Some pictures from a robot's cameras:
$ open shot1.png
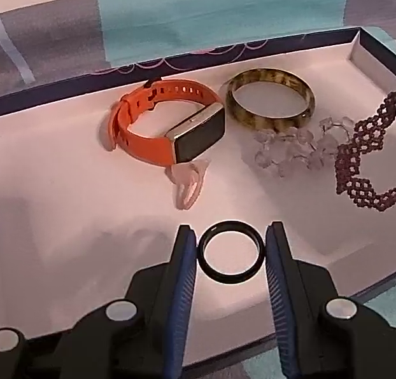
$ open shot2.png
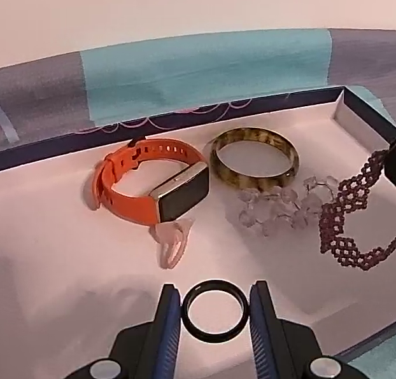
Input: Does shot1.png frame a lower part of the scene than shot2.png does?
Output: Yes.
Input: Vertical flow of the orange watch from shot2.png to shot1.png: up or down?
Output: Up.
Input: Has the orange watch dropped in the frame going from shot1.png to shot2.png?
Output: Yes.
